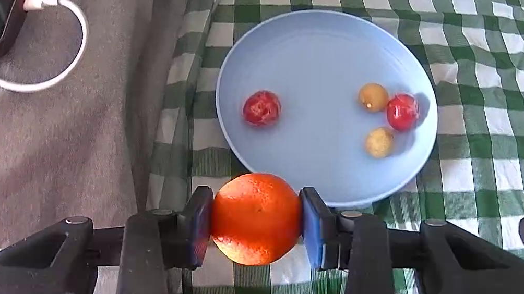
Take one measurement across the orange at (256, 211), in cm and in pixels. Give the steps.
Real size ≈ 3.3 cm
Opposite edges: (254, 266), (259, 173)
Size in the image = √((259 − 254)² + (266 − 173)²) = 93 px
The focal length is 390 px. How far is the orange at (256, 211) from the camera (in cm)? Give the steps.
Depth = focal length × real size ÷ size in the image = 390 × 3.3 ÷ 93 = 13.8 cm
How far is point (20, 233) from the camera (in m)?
0.179
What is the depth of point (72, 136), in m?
0.212
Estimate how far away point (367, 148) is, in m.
0.319
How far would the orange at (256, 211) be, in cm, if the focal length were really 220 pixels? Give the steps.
Depth = focal length × real size ÷ size in the image = 220 × 3.3 ÷ 93 = 7.8 cm
